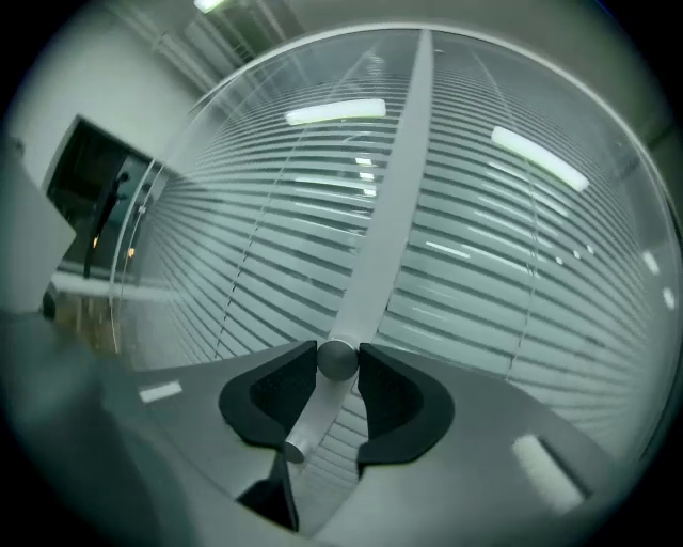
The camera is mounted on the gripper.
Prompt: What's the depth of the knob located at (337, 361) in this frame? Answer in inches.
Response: 4.4 inches

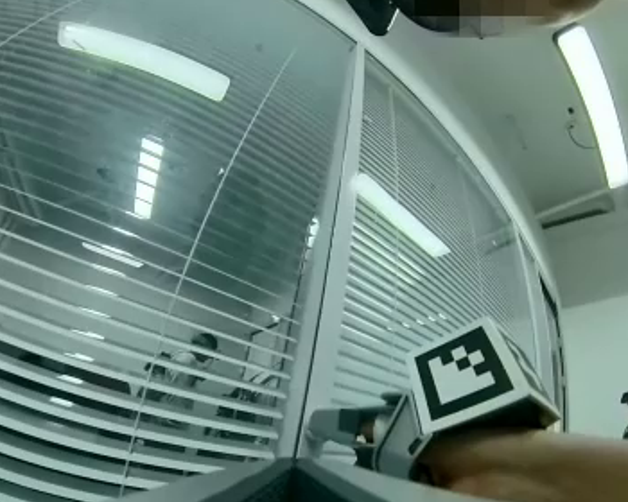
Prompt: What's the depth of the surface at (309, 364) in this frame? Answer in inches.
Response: 11.4 inches

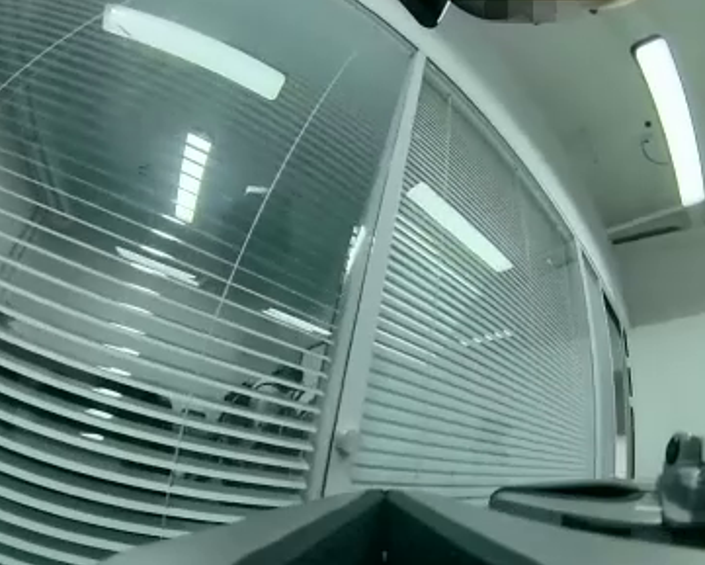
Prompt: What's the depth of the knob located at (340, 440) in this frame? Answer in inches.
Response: 13.0 inches

